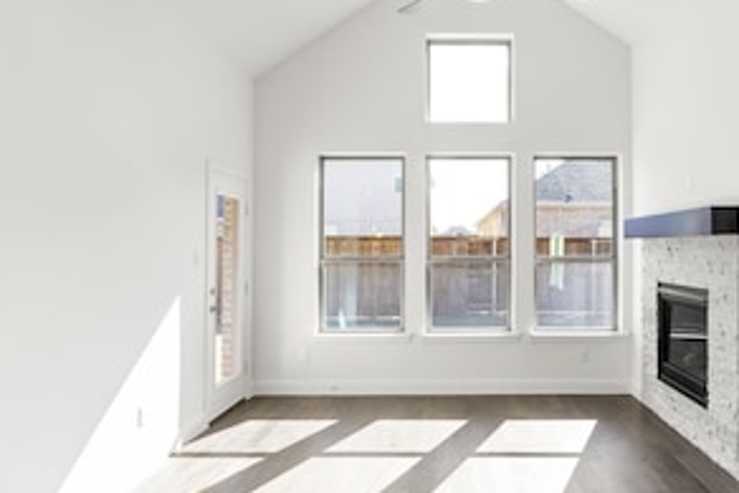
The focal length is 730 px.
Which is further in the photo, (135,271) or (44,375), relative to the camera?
(135,271)

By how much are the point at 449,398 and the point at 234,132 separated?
288cm

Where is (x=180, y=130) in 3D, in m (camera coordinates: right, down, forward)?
(-1.20, -0.76, 4.97)

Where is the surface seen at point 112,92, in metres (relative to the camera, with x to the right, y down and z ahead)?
(-1.31, -0.80, 3.99)

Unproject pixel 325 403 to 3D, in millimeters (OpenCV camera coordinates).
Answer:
(-340, 1327, 6236)

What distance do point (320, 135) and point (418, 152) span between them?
2.93 ft

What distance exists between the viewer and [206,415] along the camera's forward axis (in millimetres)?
5455

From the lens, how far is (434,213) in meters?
6.59

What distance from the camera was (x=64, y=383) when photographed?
3499 millimetres

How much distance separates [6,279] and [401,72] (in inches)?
166

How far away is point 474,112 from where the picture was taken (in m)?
6.57

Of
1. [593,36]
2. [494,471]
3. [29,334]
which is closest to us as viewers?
[29,334]

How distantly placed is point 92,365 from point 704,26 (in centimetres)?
408

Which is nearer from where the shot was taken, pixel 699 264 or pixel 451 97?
pixel 699 264

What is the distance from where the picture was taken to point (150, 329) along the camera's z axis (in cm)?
449

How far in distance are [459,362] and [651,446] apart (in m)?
2.11

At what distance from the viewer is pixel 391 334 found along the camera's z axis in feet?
21.5

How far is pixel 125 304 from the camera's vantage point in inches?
163

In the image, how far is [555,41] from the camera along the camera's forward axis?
6.37m

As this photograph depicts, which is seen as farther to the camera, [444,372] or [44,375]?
[444,372]

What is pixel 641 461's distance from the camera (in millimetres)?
4350

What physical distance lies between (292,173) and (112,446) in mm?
3235

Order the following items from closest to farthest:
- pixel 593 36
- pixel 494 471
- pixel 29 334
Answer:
1. pixel 29 334
2. pixel 494 471
3. pixel 593 36
